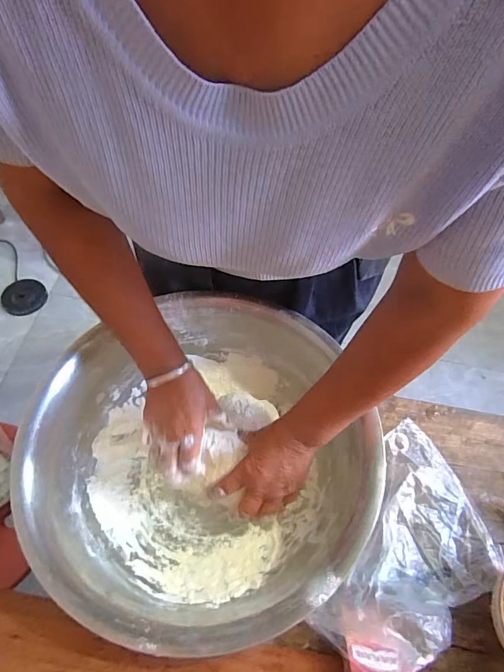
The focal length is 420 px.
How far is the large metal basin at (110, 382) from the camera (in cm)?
51.4
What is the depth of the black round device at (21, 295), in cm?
137.6
